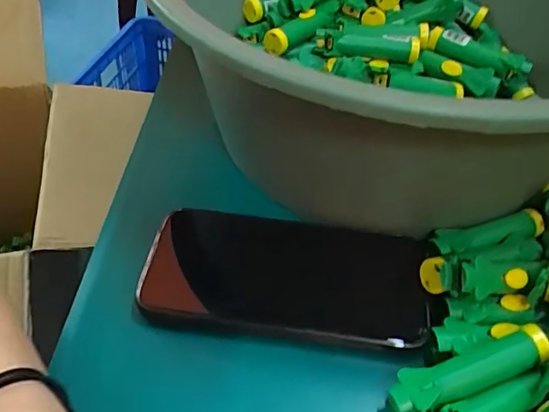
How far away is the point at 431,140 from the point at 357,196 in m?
0.06

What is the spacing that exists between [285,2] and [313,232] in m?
0.20

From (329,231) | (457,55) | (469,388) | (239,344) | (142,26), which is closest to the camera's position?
(469,388)

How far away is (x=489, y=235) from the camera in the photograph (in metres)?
0.33

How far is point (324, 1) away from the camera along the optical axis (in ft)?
1.43

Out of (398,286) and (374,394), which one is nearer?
(374,394)

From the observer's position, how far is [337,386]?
27.1cm

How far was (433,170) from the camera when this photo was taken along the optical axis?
28.2 cm

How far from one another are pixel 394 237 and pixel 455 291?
63 mm

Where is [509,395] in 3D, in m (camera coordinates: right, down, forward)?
(0.113, 0.091, 0.256)

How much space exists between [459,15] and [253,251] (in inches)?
10.66

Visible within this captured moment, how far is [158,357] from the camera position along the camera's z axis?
28.3cm

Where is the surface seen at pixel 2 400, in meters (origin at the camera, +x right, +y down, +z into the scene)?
(-0.085, 0.061, 0.166)

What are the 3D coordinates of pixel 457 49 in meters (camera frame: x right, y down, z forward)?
(0.146, -0.125, 0.424)

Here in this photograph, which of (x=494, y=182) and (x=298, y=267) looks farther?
(x=298, y=267)

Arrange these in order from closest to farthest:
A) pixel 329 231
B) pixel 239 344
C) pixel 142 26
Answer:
pixel 239 344, pixel 329 231, pixel 142 26

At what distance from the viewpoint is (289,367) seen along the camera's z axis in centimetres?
28.0

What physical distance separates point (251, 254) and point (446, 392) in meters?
0.16

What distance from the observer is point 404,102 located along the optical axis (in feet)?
0.73

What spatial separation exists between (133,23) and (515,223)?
1.21 m

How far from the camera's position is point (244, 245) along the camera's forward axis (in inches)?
14.06

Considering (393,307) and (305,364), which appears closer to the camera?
(305,364)

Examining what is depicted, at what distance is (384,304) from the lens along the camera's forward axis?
36.4 cm
